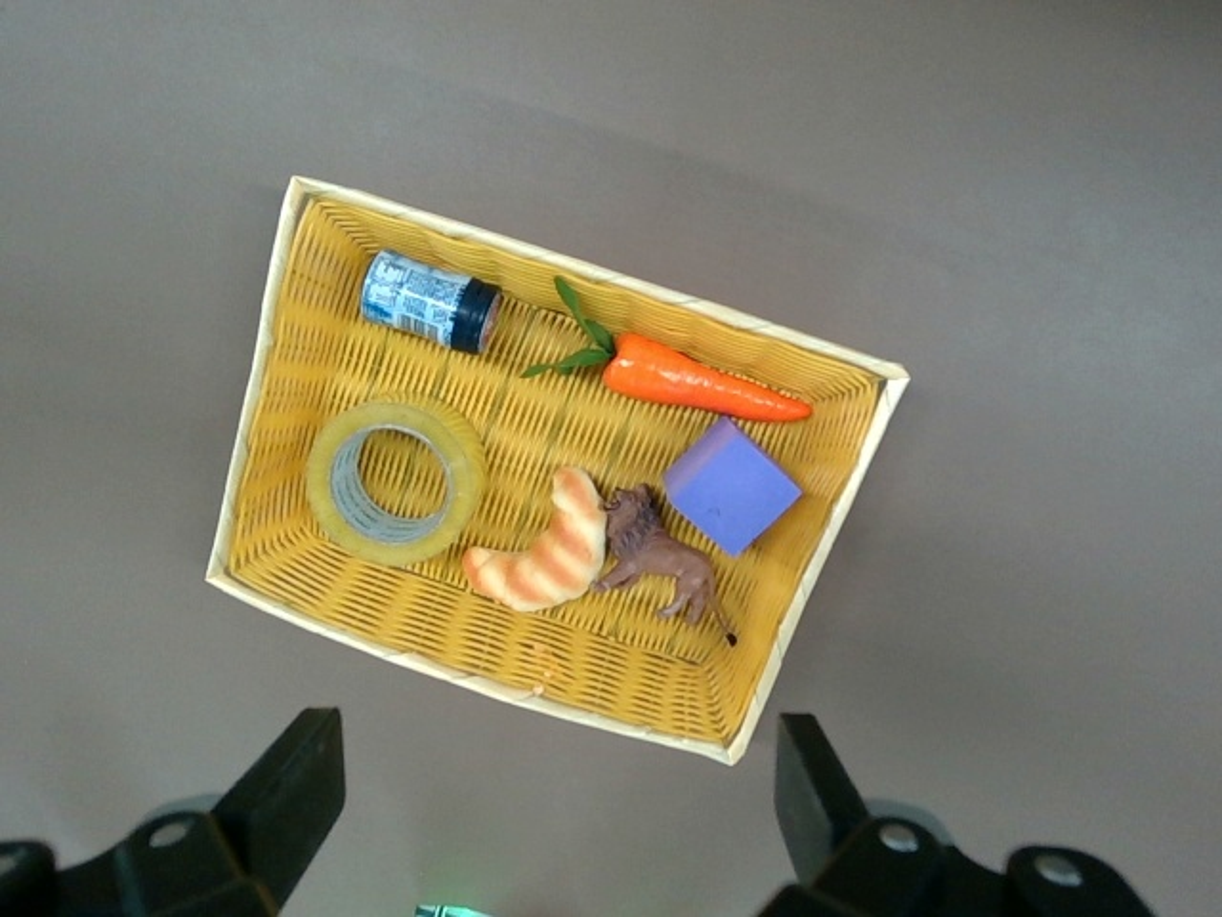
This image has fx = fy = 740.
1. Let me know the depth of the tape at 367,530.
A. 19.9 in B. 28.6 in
A
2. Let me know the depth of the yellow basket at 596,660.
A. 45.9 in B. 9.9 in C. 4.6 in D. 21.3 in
D
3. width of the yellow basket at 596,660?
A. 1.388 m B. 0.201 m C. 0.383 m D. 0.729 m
C
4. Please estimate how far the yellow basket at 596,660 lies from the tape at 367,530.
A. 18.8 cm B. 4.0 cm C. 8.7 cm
A
